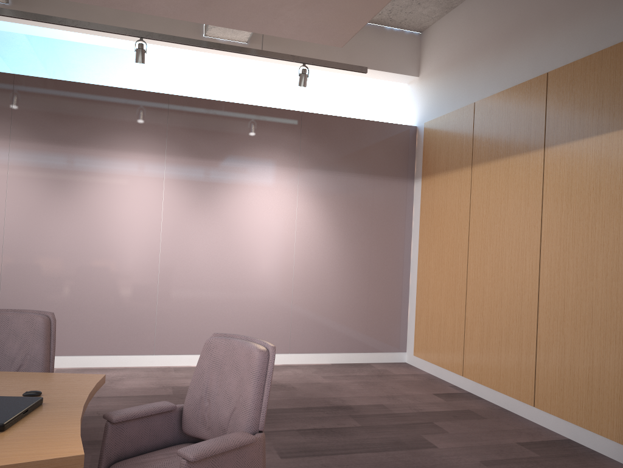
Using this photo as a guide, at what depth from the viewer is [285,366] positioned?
6317 millimetres

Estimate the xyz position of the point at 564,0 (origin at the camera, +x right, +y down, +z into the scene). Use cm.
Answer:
(216, -198, 459)

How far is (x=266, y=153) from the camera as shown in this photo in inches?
251

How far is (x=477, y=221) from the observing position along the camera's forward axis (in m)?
5.59

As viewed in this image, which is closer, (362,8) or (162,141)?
(362,8)

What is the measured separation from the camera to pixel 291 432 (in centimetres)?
407

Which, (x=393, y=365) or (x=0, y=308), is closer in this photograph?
(x=0, y=308)

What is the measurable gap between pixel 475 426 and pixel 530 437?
1.38 feet

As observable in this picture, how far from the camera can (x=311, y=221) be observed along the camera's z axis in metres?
6.54

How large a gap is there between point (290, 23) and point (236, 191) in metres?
2.53

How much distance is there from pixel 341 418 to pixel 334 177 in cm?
311

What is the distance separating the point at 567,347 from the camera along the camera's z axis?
14.2 feet

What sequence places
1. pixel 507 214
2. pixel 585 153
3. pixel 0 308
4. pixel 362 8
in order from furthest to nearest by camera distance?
1. pixel 0 308
2. pixel 507 214
3. pixel 585 153
4. pixel 362 8

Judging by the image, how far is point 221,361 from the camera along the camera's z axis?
258 cm

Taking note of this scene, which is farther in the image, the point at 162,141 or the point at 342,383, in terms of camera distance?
the point at 162,141

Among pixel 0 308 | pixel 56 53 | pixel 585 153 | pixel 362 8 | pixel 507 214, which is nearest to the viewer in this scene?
pixel 362 8

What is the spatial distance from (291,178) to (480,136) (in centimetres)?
220

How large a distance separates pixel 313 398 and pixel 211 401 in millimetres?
2658

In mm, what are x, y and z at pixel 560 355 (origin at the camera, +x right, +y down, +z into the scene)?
(2029, 991, 4404)

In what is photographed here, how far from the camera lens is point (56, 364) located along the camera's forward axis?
5688 millimetres

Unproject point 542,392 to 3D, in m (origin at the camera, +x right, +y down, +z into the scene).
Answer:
(1.96, 1.34, 4.57)

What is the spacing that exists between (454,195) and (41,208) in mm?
4452

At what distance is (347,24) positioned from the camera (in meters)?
4.08
